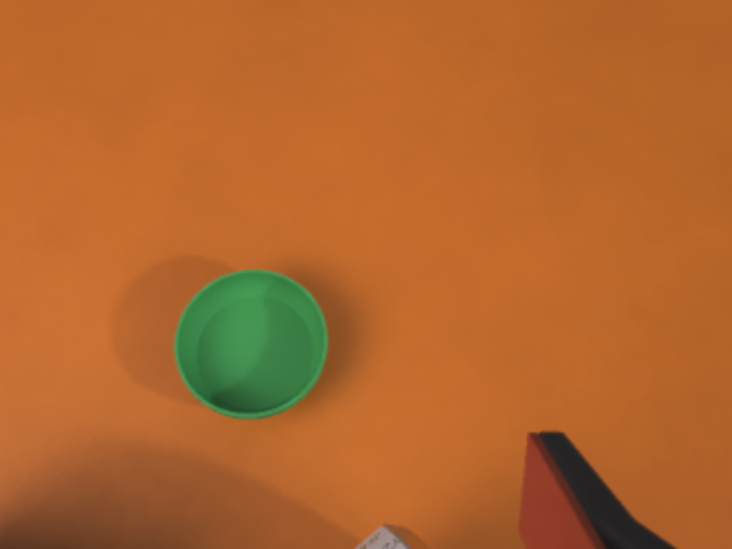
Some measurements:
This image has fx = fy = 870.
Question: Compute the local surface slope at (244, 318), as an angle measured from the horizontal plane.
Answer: 0 degrees

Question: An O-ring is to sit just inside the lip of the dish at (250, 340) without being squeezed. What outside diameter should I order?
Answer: 4.9 cm

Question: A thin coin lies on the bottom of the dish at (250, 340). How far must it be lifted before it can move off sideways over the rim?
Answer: 1.2 cm

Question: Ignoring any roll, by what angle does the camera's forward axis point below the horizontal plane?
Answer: 68 degrees

